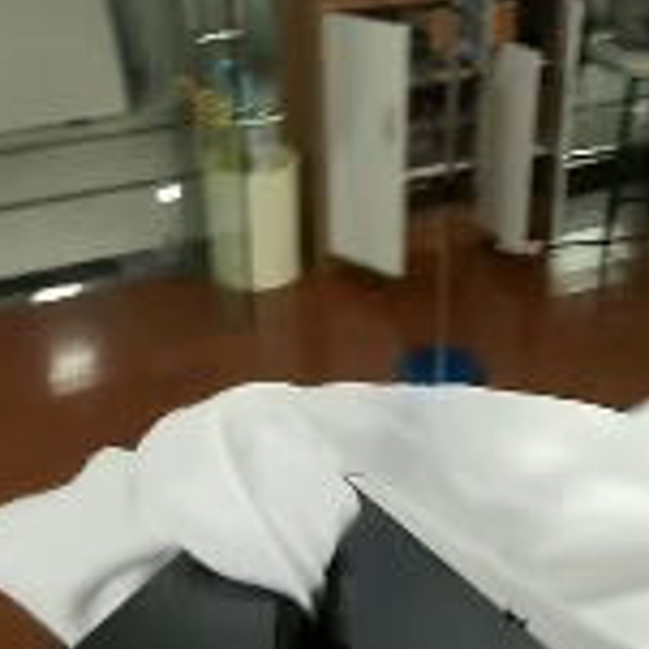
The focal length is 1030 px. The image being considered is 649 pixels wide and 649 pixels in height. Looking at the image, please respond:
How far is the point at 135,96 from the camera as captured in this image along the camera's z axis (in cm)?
302.4

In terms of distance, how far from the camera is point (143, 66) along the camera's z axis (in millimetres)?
2995

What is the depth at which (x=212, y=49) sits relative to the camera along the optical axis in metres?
2.915

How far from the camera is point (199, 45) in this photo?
290.5cm

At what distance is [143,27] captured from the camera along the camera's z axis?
2948 mm

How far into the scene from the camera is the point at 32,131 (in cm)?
292.8

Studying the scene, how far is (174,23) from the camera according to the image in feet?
9.672
